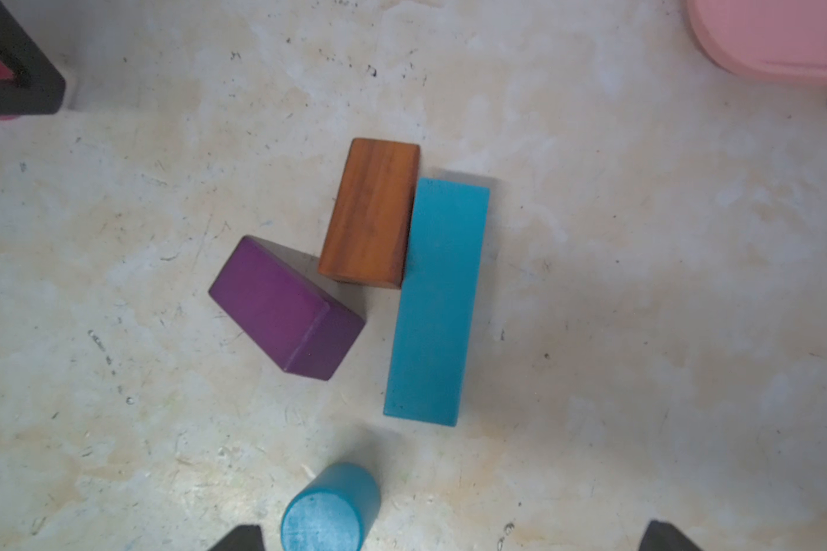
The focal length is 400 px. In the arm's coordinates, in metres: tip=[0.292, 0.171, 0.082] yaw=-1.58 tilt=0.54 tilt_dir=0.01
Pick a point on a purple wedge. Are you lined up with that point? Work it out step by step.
Purple wedge: at (284, 307)
Where the gripper would land: (459, 450)
Offset right in the image ≈ -0.068 m
Offset up in the image ≈ 0.054 m
Image right, in the arm's axes = (cos(yaw), sin(yaw)) = (cos(-1.58), sin(-1.58)) = (-0.009, -1.000)
Image up, in the arm's axes = (-sin(yaw), cos(yaw)) = (1.000, -0.009)
Move = offset right × image right + offset up × image up = -0.068 × (-0.009, -1.000) + 0.054 × (1.000, -0.009) = (0.055, 0.068) m
New position = tip + move = (0.292, 0.171) + (0.055, 0.068) = (0.347, 0.239) m
Distance to move = √(0.055² + 0.068²) = 0.087 m
Lined up (within 0.02 m)? 0.087 ≥ 0.02, so no
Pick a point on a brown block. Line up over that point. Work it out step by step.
Brown block: at (371, 213)
Where the gripper would land: (459, 450)
Offset right in the image ≈ -0.036 m
Offset up in the image ≈ 0.090 m
Image right, in the arm's axes = (cos(yaw), sin(yaw)) = (cos(-1.58), sin(-1.58)) = (-0.009, -1.000)
Image up, in the arm's axes = (-sin(yaw), cos(yaw)) = (1.000, -0.009)
Move = offset right × image right + offset up × image up = -0.036 × (-0.009, -1.000) + 0.090 × (1.000, -0.009) = (0.090, 0.035) m
New position = tip + move = (0.292, 0.171) + (0.090, 0.035) = (0.382, 0.206) m
Distance to move = √(0.090² + 0.035²) = 0.097 m
Lined up already (within 0.02 m)? 0.097 ≥ 0.02, so no
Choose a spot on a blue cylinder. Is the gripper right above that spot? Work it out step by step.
Blue cylinder: at (330, 520)
Where the gripper would land: (459, 450)
Offset right in the image ≈ -0.045 m
Offset up in the image ≈ -0.014 m
Image right, in the arm's axes = (cos(yaw), sin(yaw)) = (cos(-1.58), sin(-1.58)) = (-0.009, -1.000)
Image up, in the arm's axes = (-sin(yaw), cos(yaw)) = (1.000, -0.009)
Move = offset right × image right + offset up × image up = -0.045 × (-0.009, -1.000) + (-0.014) × (1.000, -0.009) = (-0.014, 0.045) m
New position = tip + move = (0.292, 0.171) + (-0.014, 0.045) = (0.278, 0.216) m
Distance to move = √((-0.014)² + 0.045²) = 0.047 m
Lined up (within 0.02 m)? 0.047 ≥ 0.02, so no
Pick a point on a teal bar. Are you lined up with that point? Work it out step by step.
Teal bar: at (436, 299)
Where the gripper would land: (459, 450)
Offset right in the image ≈ -0.010 m
Offset up in the image ≈ 0.058 m
Image right, in the arm's axes = (cos(yaw), sin(yaw)) = (cos(-1.58), sin(-1.58)) = (-0.009, -1.000)
Image up, in the arm's axes = (-sin(yaw), cos(yaw)) = (1.000, -0.009)
Move = offset right × image right + offset up × image up = -0.010 × (-0.009, -1.000) + 0.058 × (1.000, -0.009) = (0.058, 0.009) m
New position = tip + move = (0.292, 0.171) + (0.058, 0.009) = (0.350, 0.180) m
Distance to move = √(0.058² + 0.009²) = 0.059 m
Lined up (within 0.02 m)? 0.059 ≥ 0.02, so no
